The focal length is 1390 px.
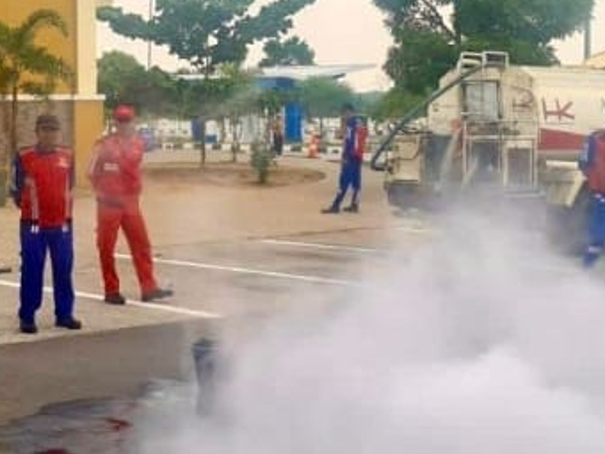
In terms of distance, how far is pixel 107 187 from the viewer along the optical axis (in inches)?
464

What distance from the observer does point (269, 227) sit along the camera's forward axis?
64.5 feet

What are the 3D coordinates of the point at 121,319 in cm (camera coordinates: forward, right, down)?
(1160, -151, 78)

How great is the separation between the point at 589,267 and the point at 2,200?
1100 cm

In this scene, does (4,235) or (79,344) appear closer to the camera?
(79,344)

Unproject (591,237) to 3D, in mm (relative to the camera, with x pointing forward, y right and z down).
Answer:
(14290, 2806, 100)

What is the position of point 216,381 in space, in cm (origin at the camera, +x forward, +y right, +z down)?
(704, -44, 78)

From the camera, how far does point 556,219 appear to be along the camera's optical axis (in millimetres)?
17213

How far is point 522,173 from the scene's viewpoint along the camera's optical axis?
18.3m

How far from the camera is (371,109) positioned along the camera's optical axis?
110ft

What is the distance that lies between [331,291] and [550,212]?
5011 mm

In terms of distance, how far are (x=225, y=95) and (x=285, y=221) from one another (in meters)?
13.4

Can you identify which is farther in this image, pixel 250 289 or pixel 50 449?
pixel 250 289

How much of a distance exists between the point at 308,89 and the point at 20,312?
119ft

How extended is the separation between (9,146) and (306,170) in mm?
10831

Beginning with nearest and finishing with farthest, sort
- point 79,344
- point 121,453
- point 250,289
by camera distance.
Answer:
point 121,453
point 79,344
point 250,289

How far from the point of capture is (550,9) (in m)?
27.5

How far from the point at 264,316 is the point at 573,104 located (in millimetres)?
8301

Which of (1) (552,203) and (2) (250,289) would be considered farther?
(1) (552,203)

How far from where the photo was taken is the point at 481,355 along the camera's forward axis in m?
7.40

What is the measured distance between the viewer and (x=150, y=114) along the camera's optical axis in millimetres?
37475

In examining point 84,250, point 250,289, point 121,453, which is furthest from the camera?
point 84,250

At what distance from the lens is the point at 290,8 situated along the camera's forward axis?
42967 mm
